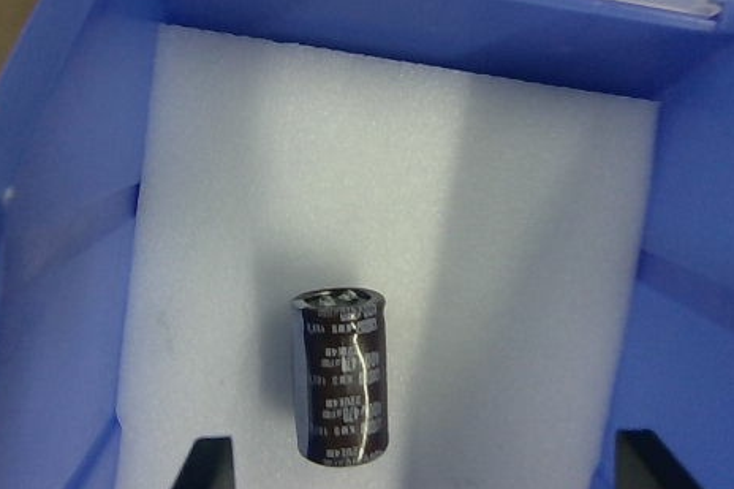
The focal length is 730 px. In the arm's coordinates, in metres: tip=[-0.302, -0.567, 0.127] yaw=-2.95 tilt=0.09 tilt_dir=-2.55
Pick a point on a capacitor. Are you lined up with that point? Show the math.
Capacitor: pixel (339, 339)
Where the gripper would land: (386, 361)
Offset right in the image: about -0.015 m
Offset up in the image: about 0.009 m
Image right, in the arm's axes = (cos(yaw), sin(yaw)) = (cos(-2.95), sin(-2.95)) = (-0.982, -0.190)
Image up, in the arm's axes = (-sin(yaw), cos(yaw)) = (0.190, -0.982)
Move = offset right * image right + offset up * image up = -0.015 * (-0.982, -0.190) + 0.009 * (0.190, -0.982) = (0.016, -0.006) m
Target = tip + move = (-0.302, -0.567) + (0.016, -0.006) = (-0.286, -0.573) m
Distance to move = sqrt(0.016^2 + (-0.006)^2) = 0.017 m
Lined up (within 0.02 m)? 0.017 < 0.02, so yes
